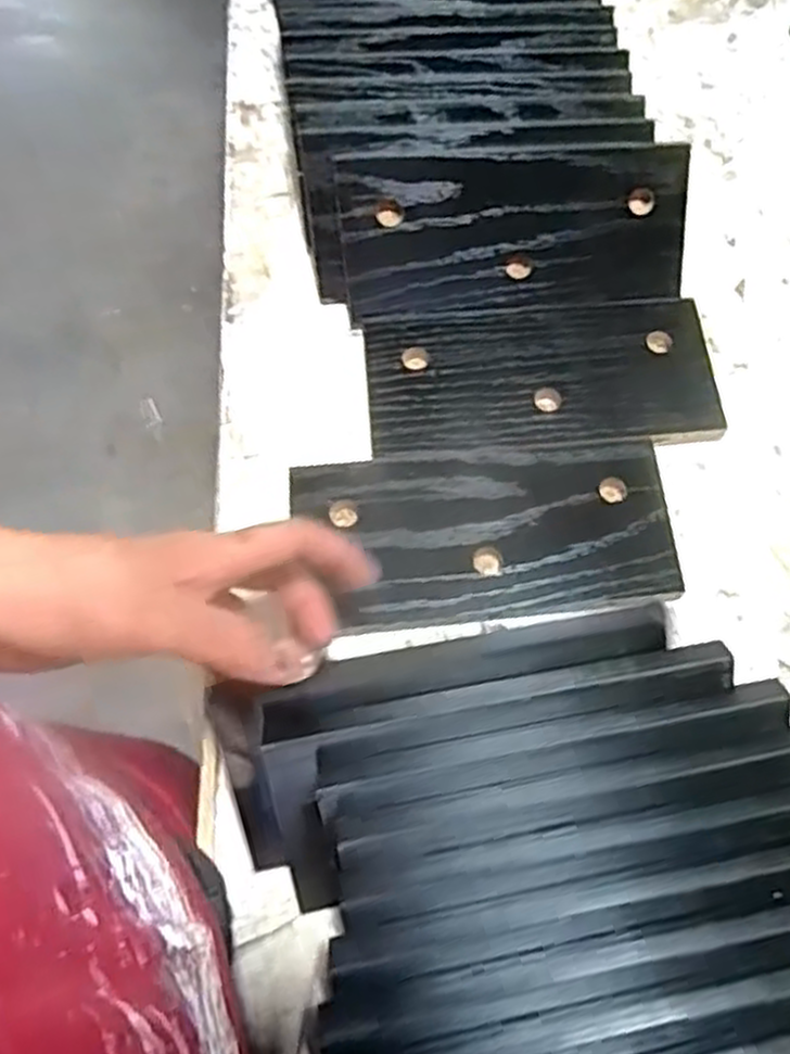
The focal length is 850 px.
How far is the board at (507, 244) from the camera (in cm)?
50.2
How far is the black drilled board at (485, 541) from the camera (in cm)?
45.6
